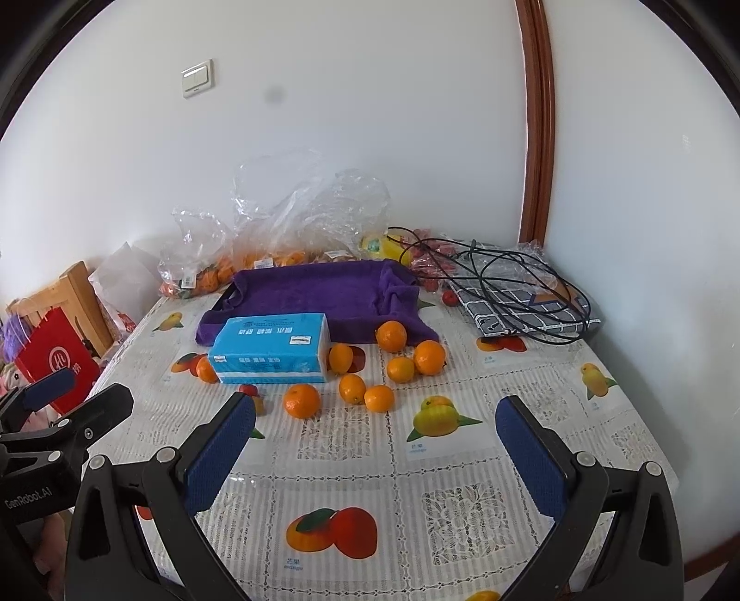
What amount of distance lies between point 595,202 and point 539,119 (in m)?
0.249

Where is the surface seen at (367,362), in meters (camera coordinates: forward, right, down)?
(0.387, -0.011, 0.065)

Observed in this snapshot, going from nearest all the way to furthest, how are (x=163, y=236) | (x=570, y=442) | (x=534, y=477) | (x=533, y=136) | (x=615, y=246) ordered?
(x=534, y=477)
(x=570, y=442)
(x=615, y=246)
(x=533, y=136)
(x=163, y=236)

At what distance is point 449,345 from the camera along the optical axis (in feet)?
1.325

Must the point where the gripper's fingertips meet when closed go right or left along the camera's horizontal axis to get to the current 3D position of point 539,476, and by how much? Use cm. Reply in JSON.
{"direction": "right", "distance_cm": 5.0}

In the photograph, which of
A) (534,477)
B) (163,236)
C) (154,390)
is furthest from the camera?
(163,236)

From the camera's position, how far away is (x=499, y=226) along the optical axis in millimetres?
678

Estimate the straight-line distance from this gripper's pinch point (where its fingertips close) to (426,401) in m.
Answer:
0.217

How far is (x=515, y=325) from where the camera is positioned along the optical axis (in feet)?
1.324

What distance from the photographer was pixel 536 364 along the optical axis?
13.93 inches

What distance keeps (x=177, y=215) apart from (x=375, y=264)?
436 mm

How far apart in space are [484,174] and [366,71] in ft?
1.217

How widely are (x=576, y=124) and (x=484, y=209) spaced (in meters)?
0.336

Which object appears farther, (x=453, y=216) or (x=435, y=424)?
(x=453, y=216)

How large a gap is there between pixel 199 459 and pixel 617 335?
1.992 feet

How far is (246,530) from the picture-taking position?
0.193 metres

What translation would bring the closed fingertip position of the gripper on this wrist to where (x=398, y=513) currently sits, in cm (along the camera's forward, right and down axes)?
(8.7, 2.0, 14.6)

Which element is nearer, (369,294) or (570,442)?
(570,442)

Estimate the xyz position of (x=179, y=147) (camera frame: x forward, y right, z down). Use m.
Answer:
(0.505, -0.500, -0.427)

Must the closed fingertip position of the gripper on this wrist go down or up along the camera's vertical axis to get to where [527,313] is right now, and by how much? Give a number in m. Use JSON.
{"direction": "up", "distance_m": 0.038}

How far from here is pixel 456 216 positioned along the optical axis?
664 millimetres

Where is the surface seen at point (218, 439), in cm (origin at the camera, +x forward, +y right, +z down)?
(7.6, -5.1, 4.1)

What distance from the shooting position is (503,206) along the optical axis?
64.7cm

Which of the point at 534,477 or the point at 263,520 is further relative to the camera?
the point at 263,520

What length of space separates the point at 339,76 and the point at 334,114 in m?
0.097

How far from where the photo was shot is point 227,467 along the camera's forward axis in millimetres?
79

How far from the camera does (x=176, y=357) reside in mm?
403
